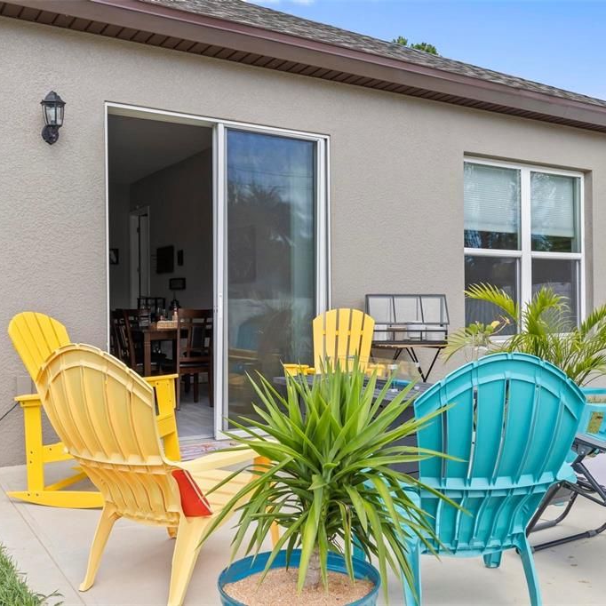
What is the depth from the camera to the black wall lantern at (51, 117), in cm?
455.9
